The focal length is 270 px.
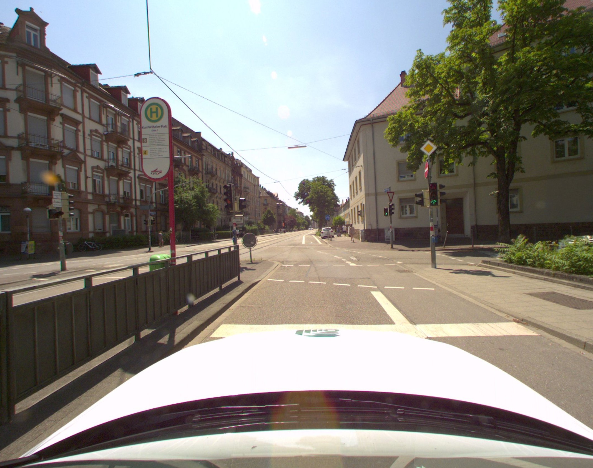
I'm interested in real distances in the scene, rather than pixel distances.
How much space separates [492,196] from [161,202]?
39.1 metres

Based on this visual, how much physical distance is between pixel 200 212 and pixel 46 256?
17845 mm

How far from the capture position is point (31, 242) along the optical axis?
20.1 metres

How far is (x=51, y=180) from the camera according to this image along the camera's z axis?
23433 mm

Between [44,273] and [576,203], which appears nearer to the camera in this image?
[44,273]

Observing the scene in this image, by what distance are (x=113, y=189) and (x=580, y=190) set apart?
132ft

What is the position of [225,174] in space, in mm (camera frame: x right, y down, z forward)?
(-16439, -13775, 64251)

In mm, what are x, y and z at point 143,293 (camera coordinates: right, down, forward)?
(-2029, 780, 3773)

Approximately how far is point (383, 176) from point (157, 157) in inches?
798

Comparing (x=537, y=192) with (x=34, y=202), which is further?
(x=34, y=202)

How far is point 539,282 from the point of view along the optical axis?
6158 mm

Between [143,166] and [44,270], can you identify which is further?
[44,270]

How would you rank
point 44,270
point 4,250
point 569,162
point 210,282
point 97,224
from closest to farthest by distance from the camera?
point 210,282, point 44,270, point 569,162, point 4,250, point 97,224

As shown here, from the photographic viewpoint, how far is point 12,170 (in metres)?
22.0

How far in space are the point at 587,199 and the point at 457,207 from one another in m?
7.09

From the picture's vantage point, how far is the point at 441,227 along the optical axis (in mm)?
20160

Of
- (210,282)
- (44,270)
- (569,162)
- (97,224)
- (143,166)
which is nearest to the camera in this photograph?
(143,166)

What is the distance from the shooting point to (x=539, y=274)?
6.63 meters

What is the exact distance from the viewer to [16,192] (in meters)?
22.1

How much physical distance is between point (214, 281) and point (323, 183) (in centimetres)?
4846

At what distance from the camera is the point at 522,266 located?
739 cm

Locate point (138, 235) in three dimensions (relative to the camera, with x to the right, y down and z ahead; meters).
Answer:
(-16.11, 0.14, 28.78)

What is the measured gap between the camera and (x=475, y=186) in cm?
1866
